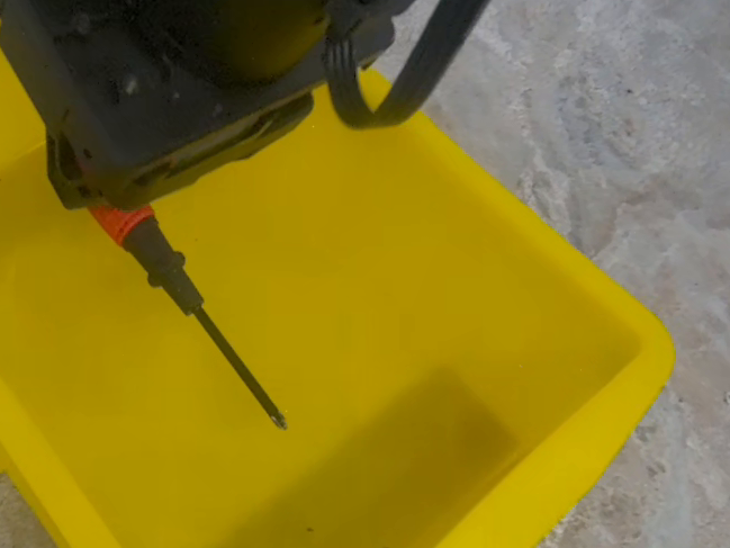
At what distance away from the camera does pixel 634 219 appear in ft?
1.296

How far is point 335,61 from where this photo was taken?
175mm

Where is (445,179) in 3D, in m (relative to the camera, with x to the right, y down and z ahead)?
(0.023, -0.027, 0.268)

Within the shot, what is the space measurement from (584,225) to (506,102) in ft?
0.242

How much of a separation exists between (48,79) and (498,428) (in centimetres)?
20.6

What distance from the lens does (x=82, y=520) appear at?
165 mm

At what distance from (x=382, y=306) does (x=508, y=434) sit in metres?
0.065

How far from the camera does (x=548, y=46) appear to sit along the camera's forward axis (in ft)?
1.479

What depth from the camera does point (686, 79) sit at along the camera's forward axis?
18.36 inches

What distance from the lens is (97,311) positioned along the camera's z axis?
0.278m

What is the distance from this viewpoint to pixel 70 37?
0.162 meters

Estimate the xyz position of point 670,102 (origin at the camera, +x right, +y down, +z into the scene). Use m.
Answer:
(0.147, -0.077, 0.451)

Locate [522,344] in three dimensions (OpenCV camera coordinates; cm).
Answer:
(5.0, 2.4, 27.9)

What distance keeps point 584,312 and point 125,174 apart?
15.3cm

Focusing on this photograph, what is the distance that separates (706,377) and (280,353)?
0.181 metres

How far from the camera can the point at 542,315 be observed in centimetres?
26.7

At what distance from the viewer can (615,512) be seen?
30.3 centimetres
